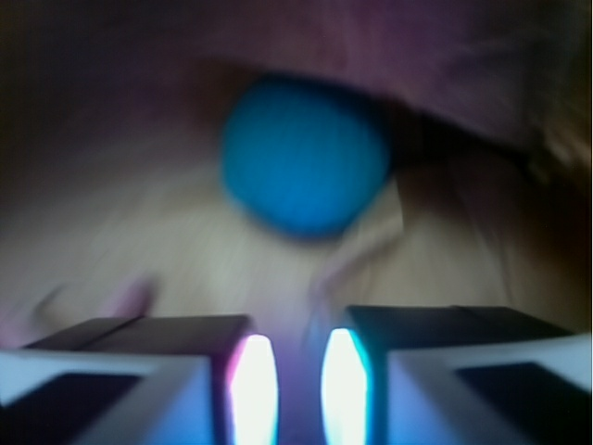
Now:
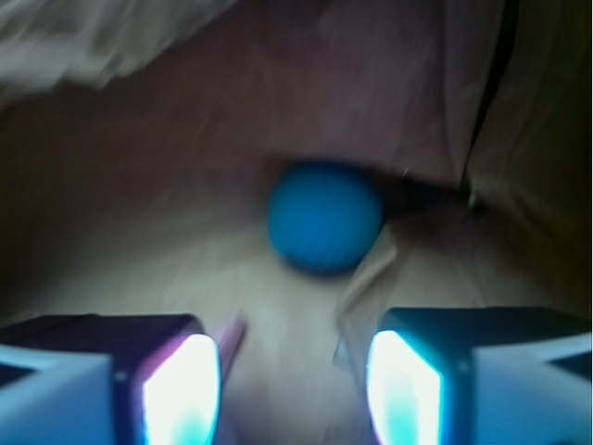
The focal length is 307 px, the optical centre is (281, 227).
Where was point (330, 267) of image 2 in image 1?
[306, 229]
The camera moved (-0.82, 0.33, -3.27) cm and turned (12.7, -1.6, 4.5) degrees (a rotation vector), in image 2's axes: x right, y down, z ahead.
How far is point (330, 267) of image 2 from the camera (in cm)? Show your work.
In image 1: (306, 229)
Lens distortion: small
Without the rotation = (306, 229) rotated by (-12.7, 1.6, -4.5) degrees = (318, 296)
Parallax in y = 296 − 267 = 29 px
Pixels from centre = 296 − 227 = 69 px
Depth = (focal length × move down − pixels from centre × move ahead) / parallax = (307 × 0.33 − 69 × (-3.27)) / 29 = (101.31 − (-225.63)) / 29 = 326.94 / 29 = 11.3 cm
